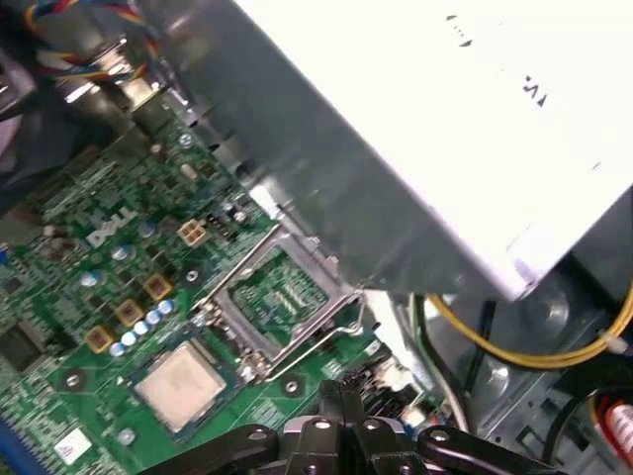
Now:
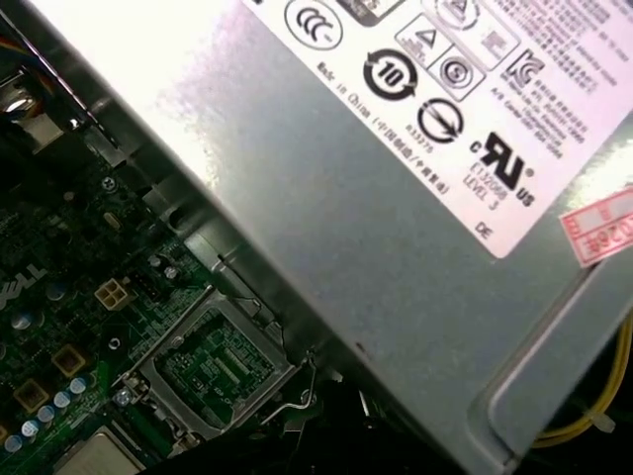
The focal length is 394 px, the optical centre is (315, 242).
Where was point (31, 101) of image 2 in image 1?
[128, 66]
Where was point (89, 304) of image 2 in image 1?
[171, 242]
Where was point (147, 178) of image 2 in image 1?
[217, 136]
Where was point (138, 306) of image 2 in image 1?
[211, 245]
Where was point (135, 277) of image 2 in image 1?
[209, 220]
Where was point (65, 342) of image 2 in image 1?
[154, 272]
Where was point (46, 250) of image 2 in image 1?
[135, 196]
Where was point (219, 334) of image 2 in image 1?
[279, 272]
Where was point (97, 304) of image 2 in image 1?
[178, 242]
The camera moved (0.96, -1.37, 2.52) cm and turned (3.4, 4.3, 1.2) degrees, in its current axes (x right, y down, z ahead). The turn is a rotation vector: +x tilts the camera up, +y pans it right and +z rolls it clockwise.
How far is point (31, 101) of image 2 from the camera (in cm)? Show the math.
In image 1: (128, 66)
Lens distortion: small
With the camera's turn undone = (128, 66) rotated by (-3.4, -4.3, -1.2) degrees = (92, 91)
Parallax in x = 92 - 31 = 61 px
Pixels from centre = 92 - 315 = -223 px
Depth = (focal length · move right - pixels from centre · move ahead) / parallax = (394 · 0.96 - (-223) · 2.52) / 61 = (378.24 - (-561.96)) / 61 = 940.2 / 61 = 15.4 cm
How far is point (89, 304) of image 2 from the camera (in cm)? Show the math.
In image 1: (171, 242)
Lens distortion: small
With the camera's turn undone = (171, 242) rotated by (-3.4, -4.3, -1.2) degrees = (136, 269)
Parallax in x = 136 - 89 = 47 px
Pixels from centre = 136 - 315 = -179 px
Depth = (focal length · move right - pixels from centre · move ahead) / parallax = (394 · 0.96 - (-179) · 2.52) / 47 = (378.24 - (-451.08)) / 47 = 829.32 / 47 = 17.6 cm
